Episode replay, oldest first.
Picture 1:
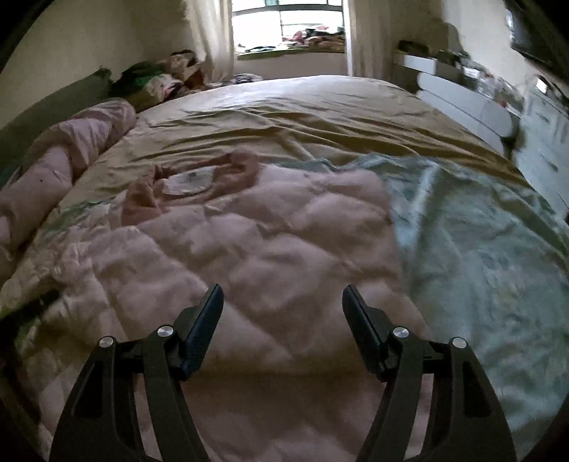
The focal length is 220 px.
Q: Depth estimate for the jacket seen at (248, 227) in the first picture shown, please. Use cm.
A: 20.2 centimeters.
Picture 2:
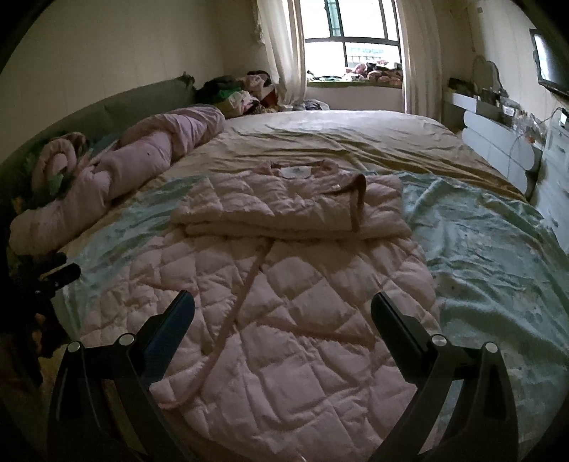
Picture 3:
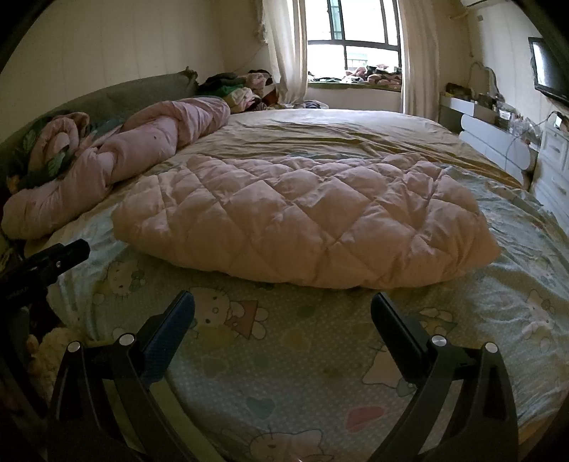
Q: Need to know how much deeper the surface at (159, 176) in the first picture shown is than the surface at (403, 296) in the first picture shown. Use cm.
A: 20.6 centimeters.
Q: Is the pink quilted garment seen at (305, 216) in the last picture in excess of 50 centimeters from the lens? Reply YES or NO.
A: NO.
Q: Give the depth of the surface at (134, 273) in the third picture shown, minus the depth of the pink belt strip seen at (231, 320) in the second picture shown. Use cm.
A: 6.6 centimeters.
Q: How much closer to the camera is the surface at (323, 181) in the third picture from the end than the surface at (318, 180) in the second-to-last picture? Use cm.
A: 21.6 centimeters.
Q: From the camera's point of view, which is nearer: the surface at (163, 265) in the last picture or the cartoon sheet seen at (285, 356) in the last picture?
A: The cartoon sheet seen at (285, 356) in the last picture.
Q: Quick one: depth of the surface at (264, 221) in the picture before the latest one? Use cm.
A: 39.3 centimeters.
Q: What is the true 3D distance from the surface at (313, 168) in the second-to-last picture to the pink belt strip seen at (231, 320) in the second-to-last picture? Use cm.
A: 48.2 centimeters.
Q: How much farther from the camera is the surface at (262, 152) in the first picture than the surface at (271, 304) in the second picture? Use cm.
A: 14.1 centimeters.
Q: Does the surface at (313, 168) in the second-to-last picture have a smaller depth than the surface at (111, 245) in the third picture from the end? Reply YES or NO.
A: NO.
